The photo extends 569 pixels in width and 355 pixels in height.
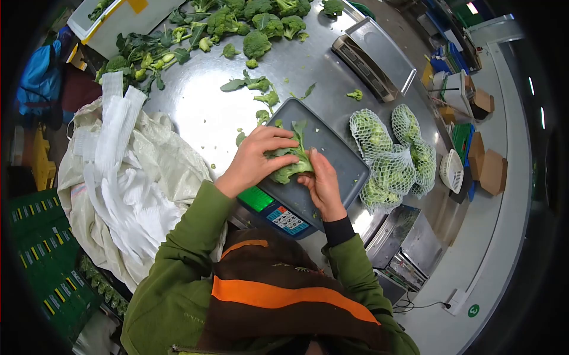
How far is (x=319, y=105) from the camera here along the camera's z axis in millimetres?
608

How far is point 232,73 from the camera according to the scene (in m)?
0.54

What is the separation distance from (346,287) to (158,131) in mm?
616

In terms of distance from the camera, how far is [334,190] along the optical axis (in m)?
0.36

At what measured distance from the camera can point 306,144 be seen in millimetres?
485

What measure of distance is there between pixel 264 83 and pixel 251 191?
1.105 feet

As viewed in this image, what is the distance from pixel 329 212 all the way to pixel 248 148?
0.673 feet

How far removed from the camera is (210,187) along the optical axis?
31.5 centimetres

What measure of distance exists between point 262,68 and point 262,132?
372 mm

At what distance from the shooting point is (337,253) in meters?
0.34

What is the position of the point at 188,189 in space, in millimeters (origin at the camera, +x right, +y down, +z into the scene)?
(-252, 47, 438)

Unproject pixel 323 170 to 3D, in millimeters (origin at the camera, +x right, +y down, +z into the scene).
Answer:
(80, -3, 358)

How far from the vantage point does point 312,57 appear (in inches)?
23.41

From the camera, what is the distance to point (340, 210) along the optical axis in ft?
1.16

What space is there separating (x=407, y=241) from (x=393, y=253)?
0.07 m

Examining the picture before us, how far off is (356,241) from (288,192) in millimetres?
216

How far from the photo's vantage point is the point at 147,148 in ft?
1.24

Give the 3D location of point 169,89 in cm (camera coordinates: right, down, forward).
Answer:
(-39.4, -28.6, 48.8)
